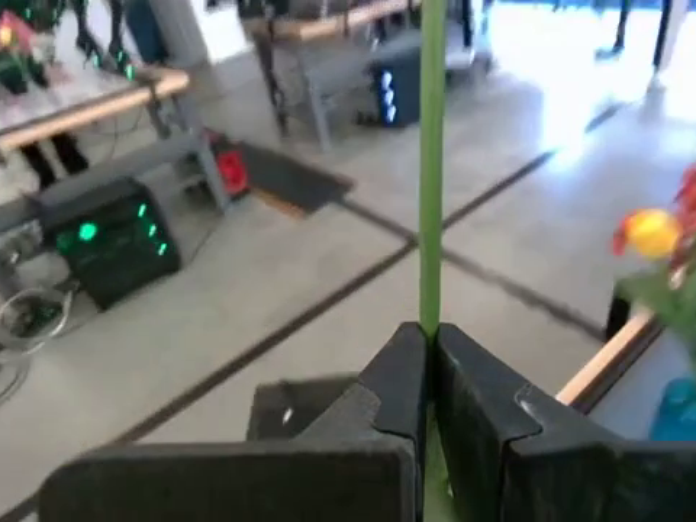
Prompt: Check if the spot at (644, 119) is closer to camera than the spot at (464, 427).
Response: no

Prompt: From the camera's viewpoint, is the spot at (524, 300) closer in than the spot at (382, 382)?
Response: no

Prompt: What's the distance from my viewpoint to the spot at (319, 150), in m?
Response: Looks like 3.58 meters.

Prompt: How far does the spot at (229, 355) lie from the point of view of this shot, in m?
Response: Close to 2.01 meters.

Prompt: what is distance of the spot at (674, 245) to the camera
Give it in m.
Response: 0.37 meters from the camera.

